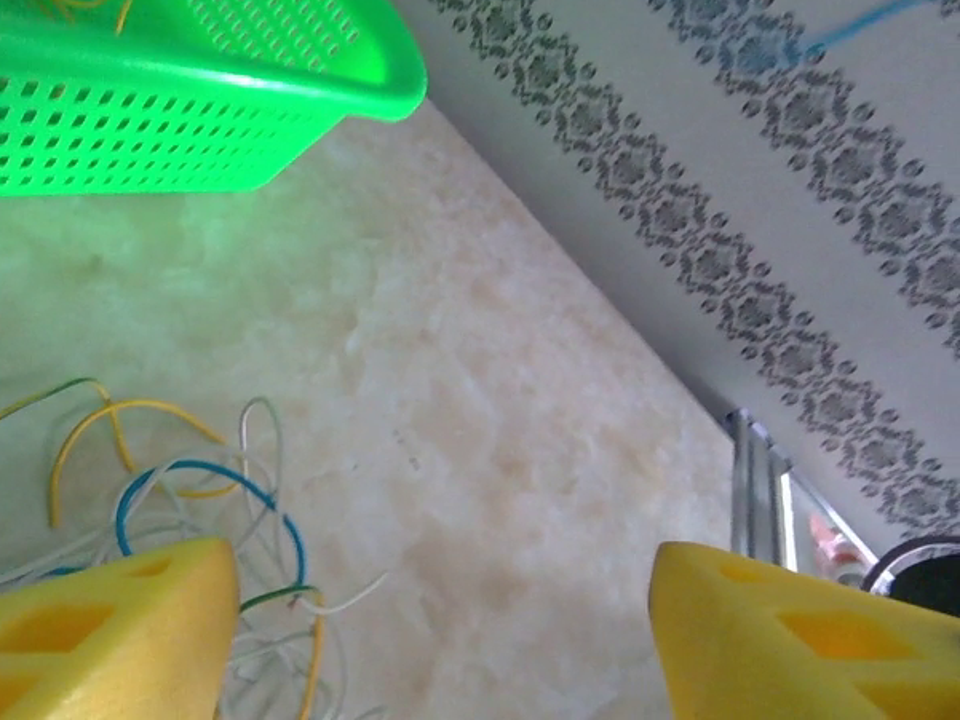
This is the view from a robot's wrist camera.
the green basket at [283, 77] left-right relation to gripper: left
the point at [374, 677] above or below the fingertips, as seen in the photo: below
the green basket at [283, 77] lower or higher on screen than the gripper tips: higher
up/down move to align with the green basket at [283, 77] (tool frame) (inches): 2.4 up
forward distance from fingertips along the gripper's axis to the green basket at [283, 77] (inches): 6.0
